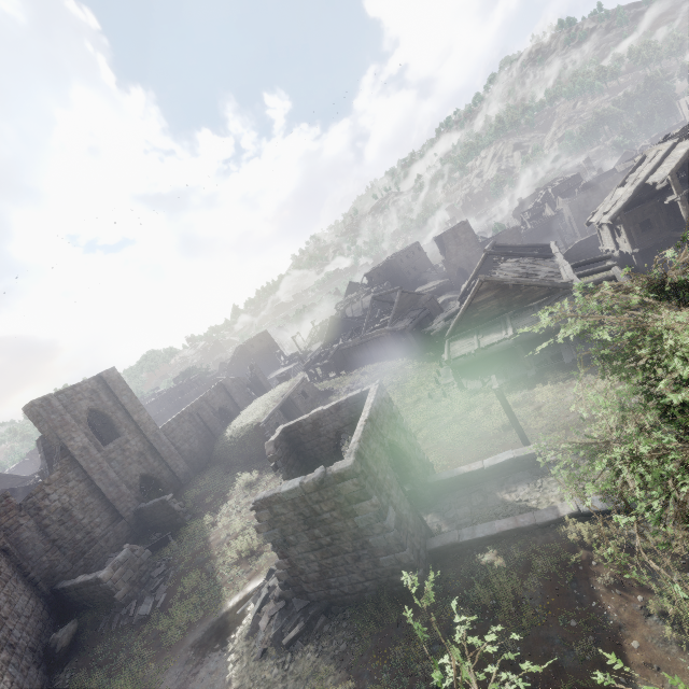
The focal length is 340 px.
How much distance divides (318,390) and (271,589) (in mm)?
21374

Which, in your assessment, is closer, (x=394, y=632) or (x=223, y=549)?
(x=394, y=632)

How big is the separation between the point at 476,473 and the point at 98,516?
76.5ft

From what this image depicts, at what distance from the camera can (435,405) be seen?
2486 centimetres

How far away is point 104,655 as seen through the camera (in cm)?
1501

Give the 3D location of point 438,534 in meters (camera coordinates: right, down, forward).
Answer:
(3.48, 7.02, 12.73)

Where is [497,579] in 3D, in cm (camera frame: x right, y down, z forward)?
(416, 638, 934)

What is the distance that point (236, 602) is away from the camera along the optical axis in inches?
589

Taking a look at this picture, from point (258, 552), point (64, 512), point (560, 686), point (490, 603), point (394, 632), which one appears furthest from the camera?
point (64, 512)

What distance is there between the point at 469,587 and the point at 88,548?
2276 cm

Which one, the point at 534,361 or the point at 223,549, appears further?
the point at 534,361

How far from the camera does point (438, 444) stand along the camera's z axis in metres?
19.7

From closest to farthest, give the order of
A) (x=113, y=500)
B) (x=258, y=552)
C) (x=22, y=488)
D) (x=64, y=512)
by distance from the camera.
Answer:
(x=258, y=552) → (x=64, y=512) → (x=113, y=500) → (x=22, y=488)

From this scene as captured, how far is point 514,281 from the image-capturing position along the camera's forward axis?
2270 cm

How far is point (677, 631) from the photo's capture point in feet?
23.1

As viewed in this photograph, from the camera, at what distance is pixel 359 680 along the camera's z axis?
360 inches

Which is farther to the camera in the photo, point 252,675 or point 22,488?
point 22,488

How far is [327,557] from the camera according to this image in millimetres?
11523

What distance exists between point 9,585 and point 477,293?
30.2 metres

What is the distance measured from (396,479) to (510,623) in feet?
16.3

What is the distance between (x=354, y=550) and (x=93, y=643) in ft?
47.7

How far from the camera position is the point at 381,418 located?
13.7 meters

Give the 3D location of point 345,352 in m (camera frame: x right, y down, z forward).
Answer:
(0.07, 1.02, 43.69)
